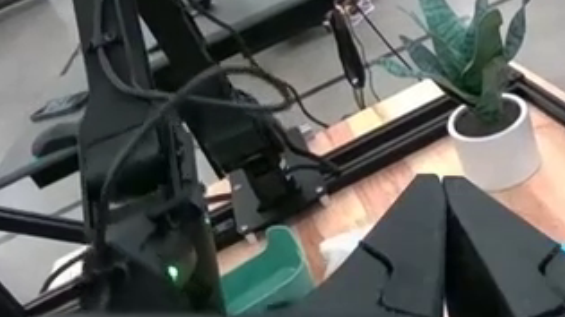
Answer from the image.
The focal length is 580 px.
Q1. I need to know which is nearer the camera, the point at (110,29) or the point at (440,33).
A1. The nearer one is the point at (110,29).

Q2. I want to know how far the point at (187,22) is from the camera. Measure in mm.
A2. The camera is 639 mm from the point at (187,22).

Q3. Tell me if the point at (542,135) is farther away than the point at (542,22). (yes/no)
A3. no

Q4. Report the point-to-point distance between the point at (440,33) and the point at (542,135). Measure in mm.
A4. The distance is about 202 mm.

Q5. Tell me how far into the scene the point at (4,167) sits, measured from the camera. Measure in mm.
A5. Depth: 1235 mm.

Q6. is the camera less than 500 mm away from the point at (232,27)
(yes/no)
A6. no

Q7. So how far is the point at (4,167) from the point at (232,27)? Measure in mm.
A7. They're about 513 mm apart.

